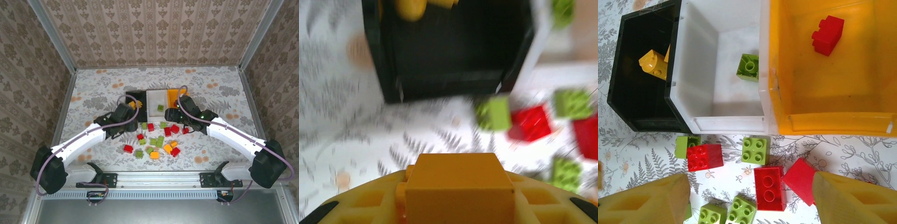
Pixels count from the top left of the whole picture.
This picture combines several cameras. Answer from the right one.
> How far does the green brick at 754,149 sit from the gripper fingertips? (in millimetres)
136
> How far left or right, up or down, and forward or back must the fingertips move to reach the red brick at 828,34? (in millimetres) Use signs: + is left and down and forward.
(-89, -64, +150)
> How far forward along the tool axis does the white bin at 724,124 sit relative to the gripper's fingertips? (in millimetres)
130
> Looking at the image, does the white bin at 724,124 sit to the right of the end effector?
No.
> 50 millimeters forward along the gripper axis — would that still leave it short of the orange bin at 831,124?
Yes.
